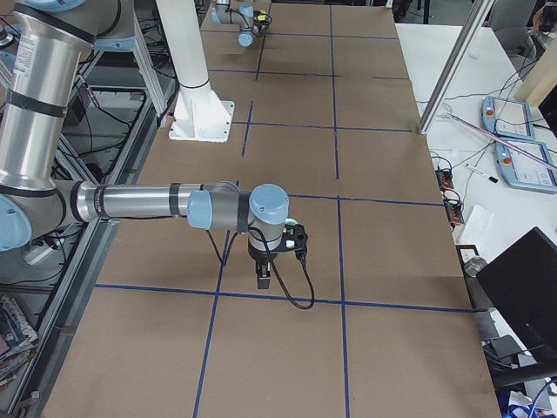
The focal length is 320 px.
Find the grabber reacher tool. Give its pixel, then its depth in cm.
(469, 124), 164.2 cm
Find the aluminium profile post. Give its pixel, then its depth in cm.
(479, 17), 101.7 cm
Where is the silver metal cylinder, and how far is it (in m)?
(474, 265), 1.099 m
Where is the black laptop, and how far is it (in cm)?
(521, 281), 82.4 cm
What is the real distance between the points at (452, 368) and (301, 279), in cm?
48.9
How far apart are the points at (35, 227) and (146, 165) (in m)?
0.77
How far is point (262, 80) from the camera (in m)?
1.68
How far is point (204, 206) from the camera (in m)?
0.61
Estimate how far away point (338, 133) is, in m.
1.45
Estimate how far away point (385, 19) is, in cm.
206.3
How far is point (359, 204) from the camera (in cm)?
122.6
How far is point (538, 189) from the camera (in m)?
1.38
